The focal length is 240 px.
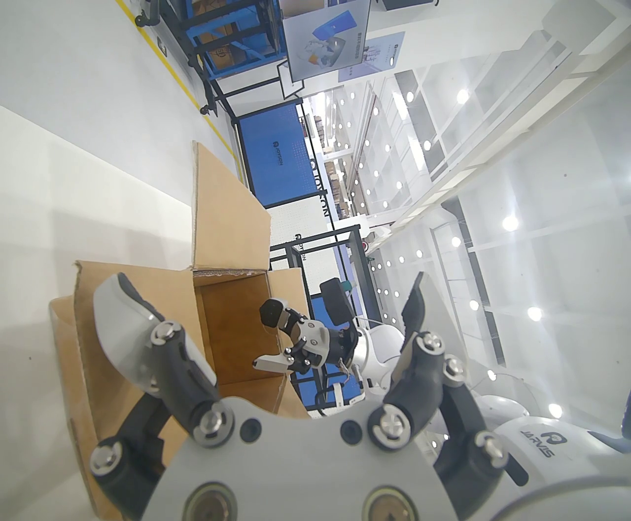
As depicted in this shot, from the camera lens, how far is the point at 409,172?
16.341 ft

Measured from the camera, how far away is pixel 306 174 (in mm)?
3253

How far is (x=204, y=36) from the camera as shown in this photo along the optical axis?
2.236 metres

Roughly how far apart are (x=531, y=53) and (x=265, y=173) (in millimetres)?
4129

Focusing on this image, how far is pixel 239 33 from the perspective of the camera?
82.33 inches

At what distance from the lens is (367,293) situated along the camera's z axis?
1101 millimetres

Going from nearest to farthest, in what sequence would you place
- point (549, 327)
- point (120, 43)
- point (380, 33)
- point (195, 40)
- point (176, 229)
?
point (176, 229) → point (120, 43) → point (195, 40) → point (380, 33) → point (549, 327)

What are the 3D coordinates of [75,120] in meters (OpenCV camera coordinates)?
(-0.954, -0.607, 0.911)

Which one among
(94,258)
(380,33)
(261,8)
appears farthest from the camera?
(380,33)

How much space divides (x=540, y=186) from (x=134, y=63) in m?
5.173

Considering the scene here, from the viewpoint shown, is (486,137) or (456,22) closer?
(456,22)

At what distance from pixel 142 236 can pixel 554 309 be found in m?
5.304

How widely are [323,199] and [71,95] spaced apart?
265.4cm

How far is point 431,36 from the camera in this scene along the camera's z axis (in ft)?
8.808

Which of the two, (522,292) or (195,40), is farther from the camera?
(522,292)

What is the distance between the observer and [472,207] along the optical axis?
439.3 centimetres

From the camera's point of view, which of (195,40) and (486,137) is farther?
(486,137)

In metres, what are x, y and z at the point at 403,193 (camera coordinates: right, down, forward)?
(2.332, -1.621, 5.343)

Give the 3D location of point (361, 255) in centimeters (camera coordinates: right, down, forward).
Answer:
(27.6, -4.1, 108.7)

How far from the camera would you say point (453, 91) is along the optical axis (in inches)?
152.95

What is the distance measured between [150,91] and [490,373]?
634.7 cm

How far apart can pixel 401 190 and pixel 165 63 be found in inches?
193.02

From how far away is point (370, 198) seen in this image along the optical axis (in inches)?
221.50
